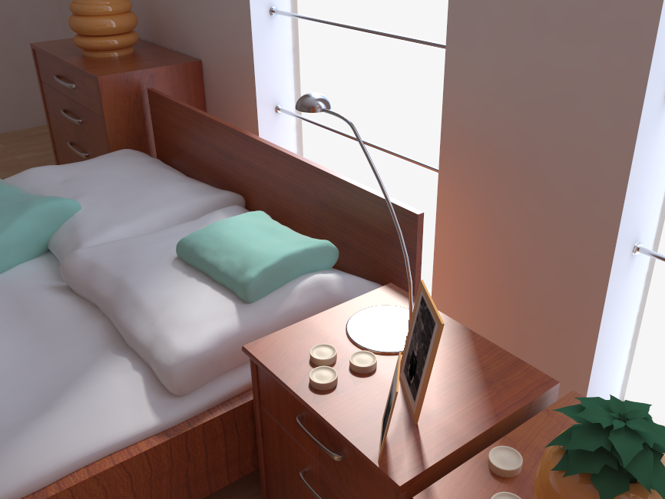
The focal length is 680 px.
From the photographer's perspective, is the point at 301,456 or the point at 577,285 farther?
the point at 577,285

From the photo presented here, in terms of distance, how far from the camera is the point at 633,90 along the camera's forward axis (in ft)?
4.16

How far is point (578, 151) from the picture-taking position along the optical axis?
1.40 metres

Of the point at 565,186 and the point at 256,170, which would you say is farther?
the point at 256,170

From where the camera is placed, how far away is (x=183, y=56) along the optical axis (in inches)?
106

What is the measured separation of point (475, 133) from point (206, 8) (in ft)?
4.35

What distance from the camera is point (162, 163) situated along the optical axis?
2353mm

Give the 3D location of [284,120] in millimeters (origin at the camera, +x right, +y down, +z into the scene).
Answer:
(-175, -470, 2489)

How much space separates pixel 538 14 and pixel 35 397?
1.27 metres

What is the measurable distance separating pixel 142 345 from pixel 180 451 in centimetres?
24

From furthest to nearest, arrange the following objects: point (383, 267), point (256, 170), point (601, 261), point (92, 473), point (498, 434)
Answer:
point (256, 170) → point (383, 267) → point (601, 261) → point (92, 473) → point (498, 434)

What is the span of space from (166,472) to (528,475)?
69 cm

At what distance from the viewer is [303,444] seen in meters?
1.24

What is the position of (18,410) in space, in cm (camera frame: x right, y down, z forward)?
(-61, 31, 133)

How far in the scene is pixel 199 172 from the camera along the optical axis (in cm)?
234

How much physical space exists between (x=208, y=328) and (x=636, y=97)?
945mm

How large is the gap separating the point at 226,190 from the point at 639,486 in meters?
1.66

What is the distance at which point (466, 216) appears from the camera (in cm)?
172

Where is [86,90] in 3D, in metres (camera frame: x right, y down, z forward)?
(-0.92, -0.60, 2.57)

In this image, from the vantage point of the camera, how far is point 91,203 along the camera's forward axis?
79.3 inches

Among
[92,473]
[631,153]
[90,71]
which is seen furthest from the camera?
[90,71]

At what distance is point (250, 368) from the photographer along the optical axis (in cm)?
131
